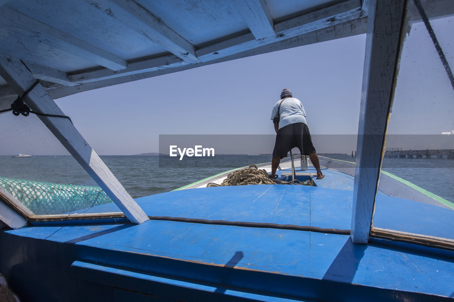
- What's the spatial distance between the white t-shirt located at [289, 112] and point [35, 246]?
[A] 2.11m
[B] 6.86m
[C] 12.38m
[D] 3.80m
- [D]
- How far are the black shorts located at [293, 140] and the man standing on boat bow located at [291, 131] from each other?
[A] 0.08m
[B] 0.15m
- [B]
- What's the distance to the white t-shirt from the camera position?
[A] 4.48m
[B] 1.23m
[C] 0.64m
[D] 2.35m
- [A]
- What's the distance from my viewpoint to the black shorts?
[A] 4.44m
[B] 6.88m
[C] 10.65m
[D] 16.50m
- [A]
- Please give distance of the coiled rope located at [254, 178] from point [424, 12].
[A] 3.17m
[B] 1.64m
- [A]
